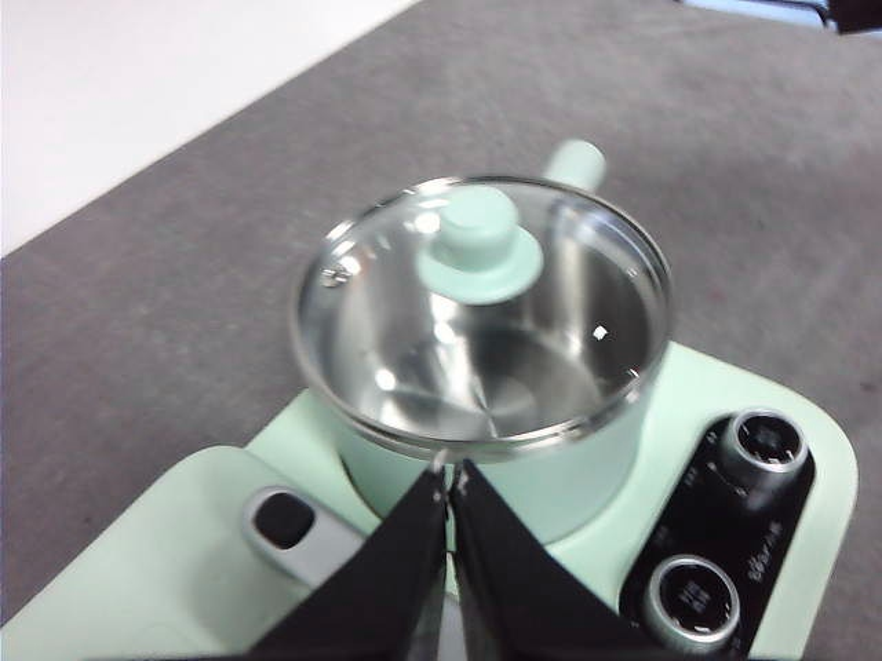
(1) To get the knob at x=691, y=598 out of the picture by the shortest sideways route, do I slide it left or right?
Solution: Right.
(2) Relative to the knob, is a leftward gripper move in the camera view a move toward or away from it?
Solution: Away from.
